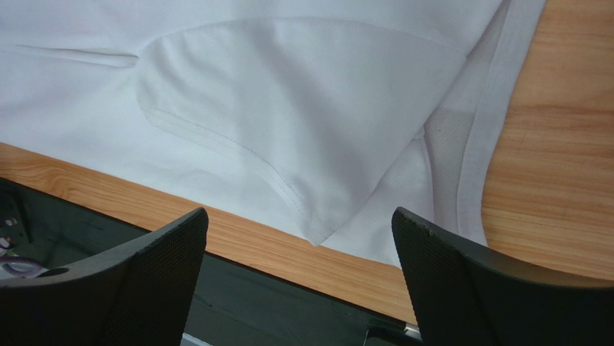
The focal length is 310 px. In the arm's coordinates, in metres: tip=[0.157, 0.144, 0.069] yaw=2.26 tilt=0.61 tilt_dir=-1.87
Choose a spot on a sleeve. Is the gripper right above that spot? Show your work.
Sleeve: at (288, 108)
Spot straight below the gripper: (336, 165)
Offset right in the image ≈ -0.033 m
Offset up in the image ≈ 0.036 m
Image right, in the arm's axes = (cos(yaw), sin(yaw)) = (cos(2.26), sin(2.26)) = (-0.636, 0.772)
Image up, in the arm's axes = (-sin(yaw), cos(yaw)) = (-0.772, -0.636)
Move = offset right × image right + offset up × image up = -0.033 × (-0.636, 0.772) + 0.036 × (-0.772, -0.636) = (-0.007, -0.048) m
Target = tip + move = (0.157, 0.144) + (-0.007, -0.048) = (0.150, 0.096) m
Distance to move = √((-0.007)² + (-0.048)²) = 0.049 m
Lined up (within 0.02 m)? 0.049 ≥ 0.02, so no
